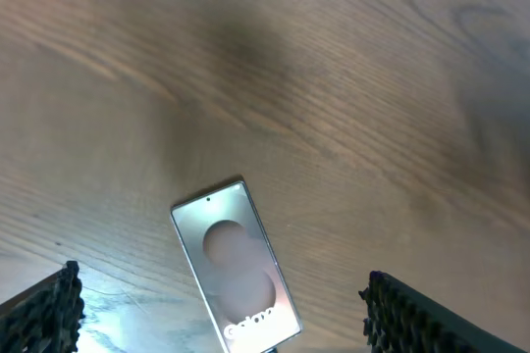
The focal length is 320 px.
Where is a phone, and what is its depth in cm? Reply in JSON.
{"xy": [228, 251], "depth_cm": 30.7}
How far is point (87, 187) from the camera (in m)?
0.293
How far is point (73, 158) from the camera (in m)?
0.293
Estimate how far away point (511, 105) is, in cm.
42.4
